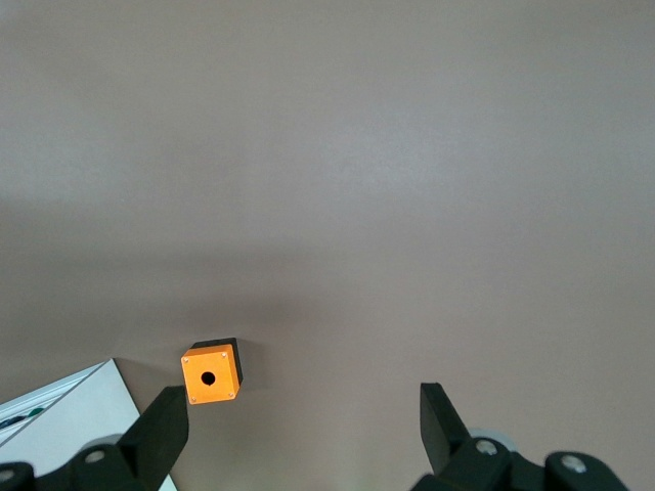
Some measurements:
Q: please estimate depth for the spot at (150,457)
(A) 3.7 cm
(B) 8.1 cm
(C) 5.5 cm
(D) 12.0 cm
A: (D)
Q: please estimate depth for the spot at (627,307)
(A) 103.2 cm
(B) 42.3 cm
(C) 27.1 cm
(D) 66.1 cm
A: (D)
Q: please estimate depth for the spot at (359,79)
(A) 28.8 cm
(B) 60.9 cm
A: (B)
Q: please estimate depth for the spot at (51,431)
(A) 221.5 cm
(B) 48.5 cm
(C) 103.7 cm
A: (B)
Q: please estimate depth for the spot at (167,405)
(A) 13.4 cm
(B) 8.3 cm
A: (A)
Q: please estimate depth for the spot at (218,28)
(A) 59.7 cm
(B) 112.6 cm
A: (A)
